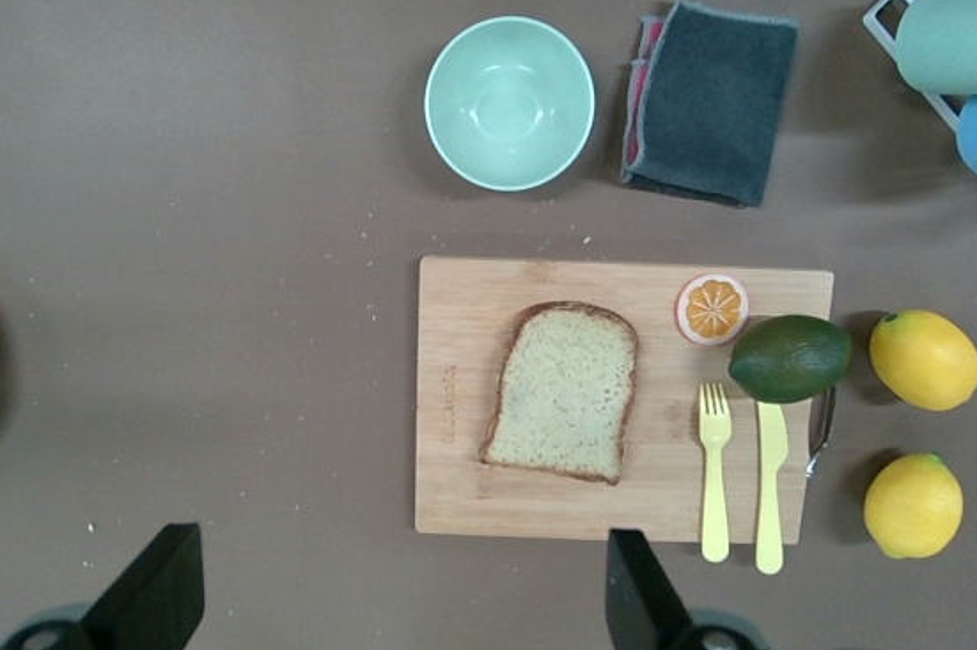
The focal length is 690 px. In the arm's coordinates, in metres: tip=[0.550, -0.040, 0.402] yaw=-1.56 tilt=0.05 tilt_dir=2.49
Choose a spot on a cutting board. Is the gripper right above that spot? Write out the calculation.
Cutting board: pixel (474, 300)
Spot straight below the gripper: (453, 293)
Offset right in the image ≈ 0.017 m
Offset up in the image ≈ -0.006 m
Image right, in the arm's axes = (cos(yaw), sin(yaw)) = (cos(-1.56), sin(-1.56)) = (0.011, -1.000)
Image up, in the arm's axes = (-sin(yaw), cos(yaw)) = (1.000, 0.011)
Move = offset right × image right + offset up × image up = 0.017 × (0.011, -1.000) + (-0.006) × (1.000, 0.011) = (-0.006, -0.017) m
Goal = tip + move = (0.550, -0.040) + (-0.006, -0.017) = (0.544, -0.057) m
Distance to move = √((-0.006)² + (-0.017)²) = 0.018 m
Lined up (within 0.02 m)? 0.018 < 0.02, so yes
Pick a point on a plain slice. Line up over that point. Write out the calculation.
Plain slice: pixel (568, 379)
Spot straight below the gripper: (453, 293)
Offset right in the image ≈ 0.090 m
Offset up in the image ≈ -0.068 m
Image right, in the arm's axes = (cos(yaw), sin(yaw)) = (cos(-1.56), sin(-1.56)) = (0.011, -1.000)
Image up, in the arm's axes = (-sin(yaw), cos(yaw)) = (1.000, 0.011)
Move = offset right × image right + offset up × image up = 0.090 × (0.011, -1.000) + (-0.068) × (1.000, 0.011) = (-0.067, -0.091) m
Goal = tip + move = (0.550, -0.040) + (-0.067, -0.091) = (0.483, -0.131) m
Distance to move = √((-0.067)² + (-0.091)²) = 0.113 m
Lined up before the move (within 0.02 m)? 0.113 ≥ 0.02, so no
